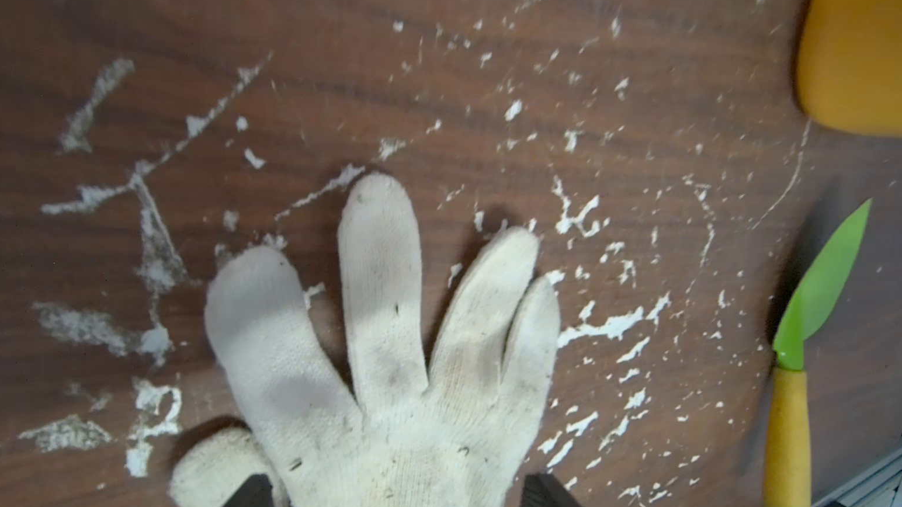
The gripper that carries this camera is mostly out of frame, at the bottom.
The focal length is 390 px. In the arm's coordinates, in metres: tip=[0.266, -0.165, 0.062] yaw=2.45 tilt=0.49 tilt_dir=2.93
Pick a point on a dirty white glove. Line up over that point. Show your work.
Dirty white glove: at (393, 386)
Where the gripper would land: (342, 406)
Error right in the picture ~ 0.019 m
Error up in the picture ~ 0.003 m
Picture right, in the arm's axes = (cos(yaw), sin(yaw)) = (cos(2.45), sin(2.45)) = (-0.770, 0.638)
Picture up, in the arm's axes = (-sin(yaw), cos(yaw)) = (-0.638, -0.770)
Move = error right * picture right + error up * picture up = 0.019 * (-0.770, 0.638) + 0.003 * (-0.638, -0.770) = (-0.017, 0.010) m
New position = tip + move = (0.266, -0.165) + (-0.017, 0.010) = (0.249, -0.155) m
Length of the move = sqrt((-0.017)**2 + 0.010**2) = 0.01972 m
Lined up before moving (within 0.02 m)? 0.01972 < 0.02, so yes
